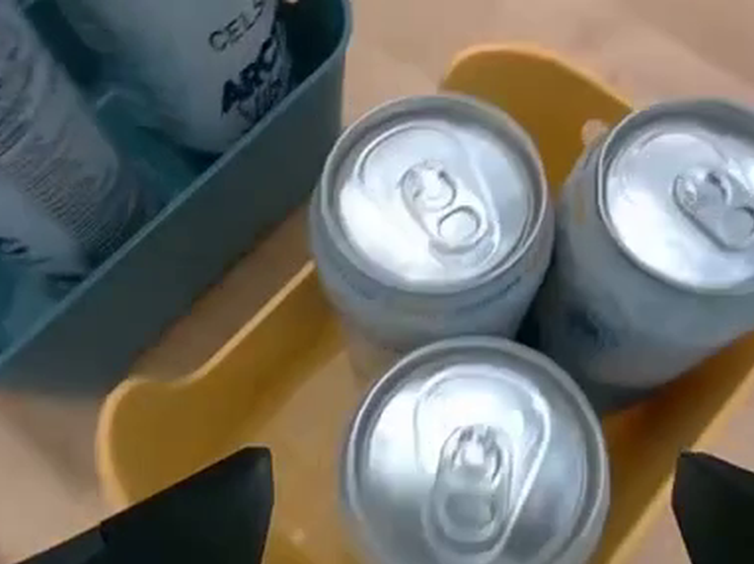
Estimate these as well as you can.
1. Fingertips: closer than 0.07 m to the cans near 470,474? Yes or no?
yes
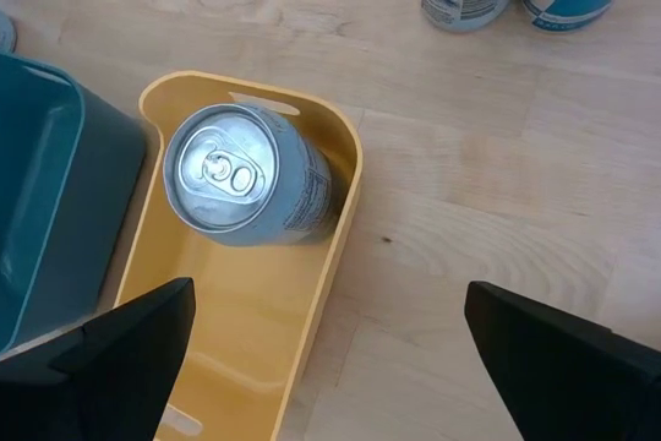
2. Fingertips: closer than 0.044 m to the silver can near 238,172? Yes or no?
no
